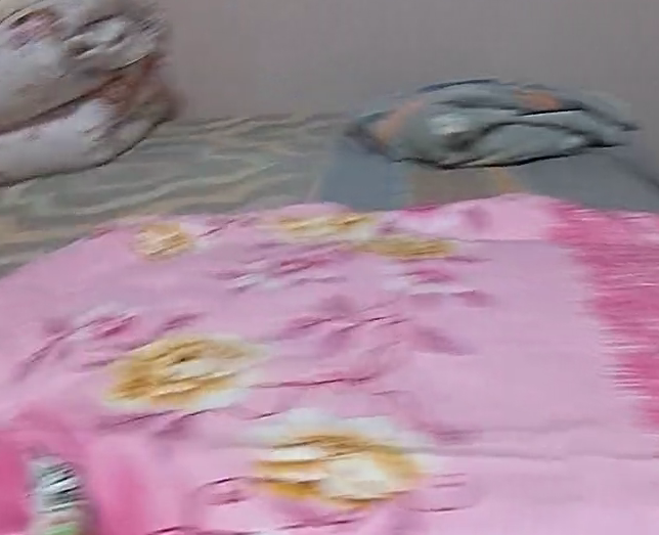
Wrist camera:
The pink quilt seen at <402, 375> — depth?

0.393 m

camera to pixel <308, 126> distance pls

1.447 m

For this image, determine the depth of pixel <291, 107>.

1.651 m

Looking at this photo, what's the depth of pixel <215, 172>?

1.121 m

